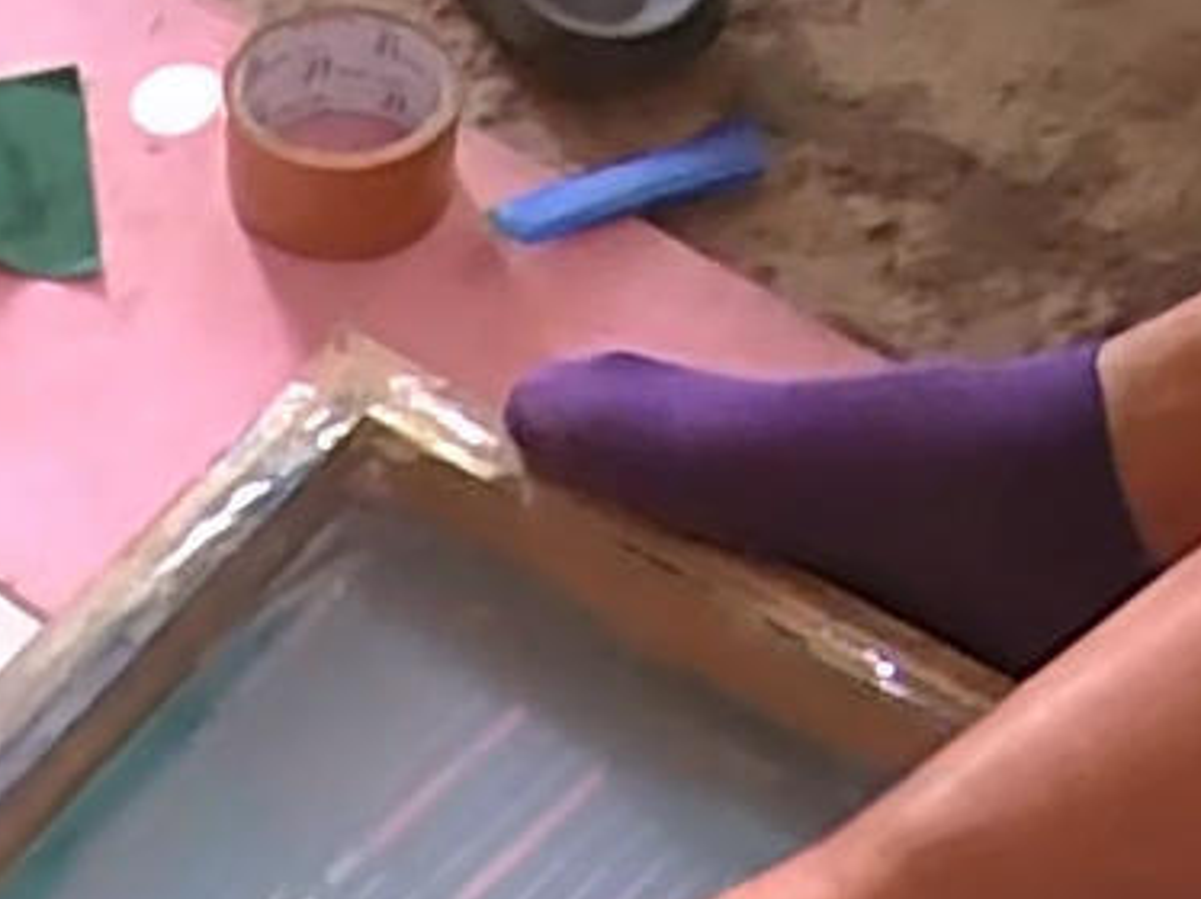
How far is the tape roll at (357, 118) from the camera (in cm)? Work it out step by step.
Edges: (342, 5), (342, 261)
Actual size ≈ 9.6 cm
Apparent size = 261 - 5 = 256 px
Focal length ≈ 2150 px
Distance from the camera = focal length * actual size / apparent size = 2150 * 9.6 / 256 = 80.6 cm
